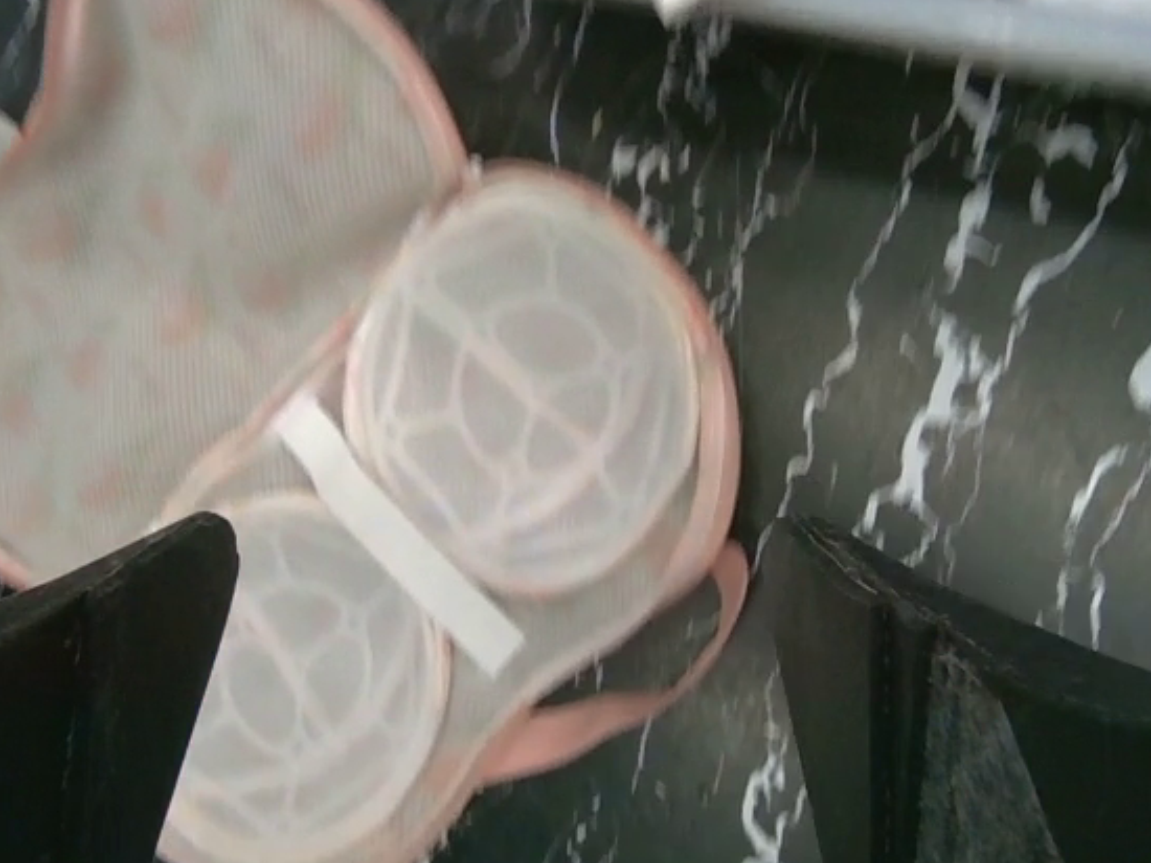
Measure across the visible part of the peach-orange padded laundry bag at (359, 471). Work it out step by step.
True span ≈ 32.9 cm
Edges: (48, 20), (560, 763)
Apparent span = sqrt((560 - 48)^2 + (763 - 20)^2) = 902 px
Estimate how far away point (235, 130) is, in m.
0.349
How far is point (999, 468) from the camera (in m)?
0.298
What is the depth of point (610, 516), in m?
0.322
